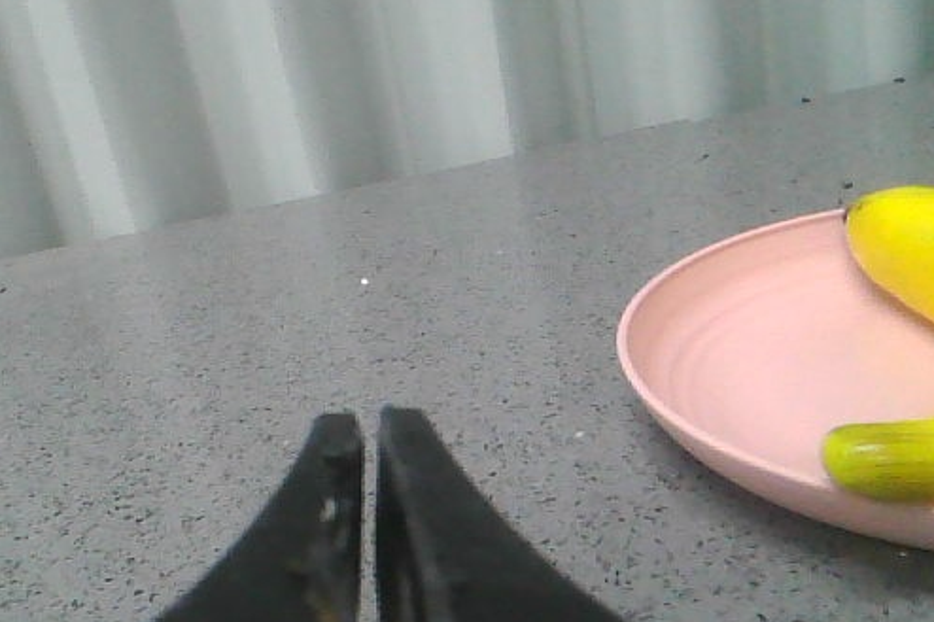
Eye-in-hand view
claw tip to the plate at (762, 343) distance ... 10.4 in
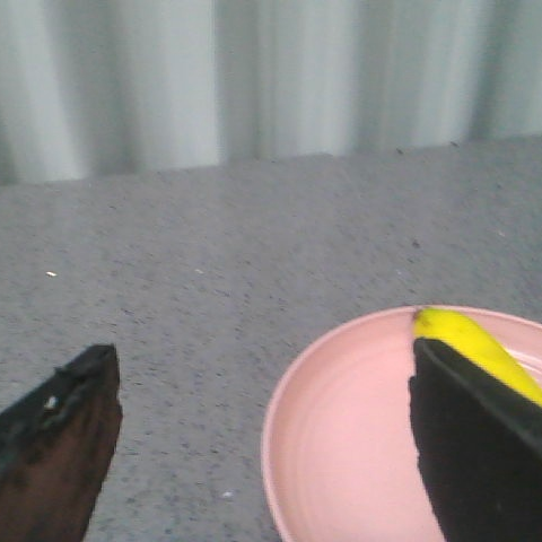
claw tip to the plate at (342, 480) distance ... 7.3 in
